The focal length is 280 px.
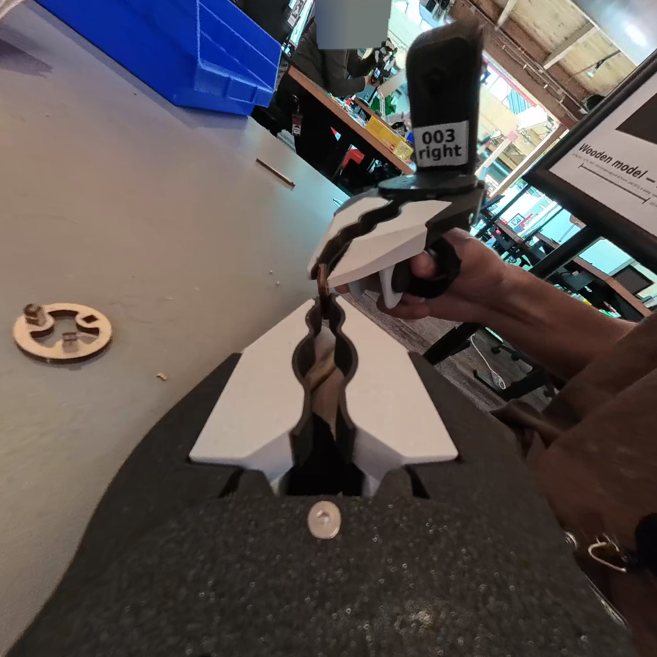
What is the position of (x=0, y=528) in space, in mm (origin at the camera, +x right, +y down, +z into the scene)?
(-78, 47, 65)

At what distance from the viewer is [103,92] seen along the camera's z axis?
0.230 metres

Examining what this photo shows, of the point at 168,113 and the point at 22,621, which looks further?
the point at 168,113

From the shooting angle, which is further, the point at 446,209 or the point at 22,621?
the point at 446,209

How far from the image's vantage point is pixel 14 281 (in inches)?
3.98

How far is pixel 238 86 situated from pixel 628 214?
0.485 meters

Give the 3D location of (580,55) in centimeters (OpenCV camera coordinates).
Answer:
(398.2, -432.3, 436.1)

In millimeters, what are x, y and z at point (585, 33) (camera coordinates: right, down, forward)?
(3607, -4135, 3867)

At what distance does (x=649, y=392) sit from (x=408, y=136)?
2.680 metres

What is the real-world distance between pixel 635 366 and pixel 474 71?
0.233 metres

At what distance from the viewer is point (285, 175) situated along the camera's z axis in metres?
0.359

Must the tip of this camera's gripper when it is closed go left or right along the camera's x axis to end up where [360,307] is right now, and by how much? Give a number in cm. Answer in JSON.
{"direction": "right", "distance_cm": 3.2}

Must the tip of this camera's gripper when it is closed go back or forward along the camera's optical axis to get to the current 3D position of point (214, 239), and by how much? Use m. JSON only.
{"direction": "forward", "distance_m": 0.033}

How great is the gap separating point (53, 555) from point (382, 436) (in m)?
0.085

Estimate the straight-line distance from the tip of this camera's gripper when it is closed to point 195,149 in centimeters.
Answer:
22.5

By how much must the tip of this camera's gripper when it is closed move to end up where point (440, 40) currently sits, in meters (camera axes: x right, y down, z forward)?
(0.065, -0.153, 0.008)

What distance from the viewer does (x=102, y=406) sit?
0.092m

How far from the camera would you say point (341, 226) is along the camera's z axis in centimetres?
16.2

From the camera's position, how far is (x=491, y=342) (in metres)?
2.648

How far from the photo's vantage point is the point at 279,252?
22.2 cm

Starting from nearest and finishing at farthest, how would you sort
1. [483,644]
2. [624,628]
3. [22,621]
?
[483,644] → [22,621] → [624,628]

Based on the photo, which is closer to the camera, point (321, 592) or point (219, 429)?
point (321, 592)

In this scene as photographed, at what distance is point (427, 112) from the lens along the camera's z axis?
0.192 metres

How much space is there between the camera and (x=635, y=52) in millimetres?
2551

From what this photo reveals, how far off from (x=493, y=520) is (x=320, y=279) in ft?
0.350

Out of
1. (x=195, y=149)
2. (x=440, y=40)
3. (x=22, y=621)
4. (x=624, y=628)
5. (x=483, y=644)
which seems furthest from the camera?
(x=195, y=149)

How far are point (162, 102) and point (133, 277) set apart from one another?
10.85 inches
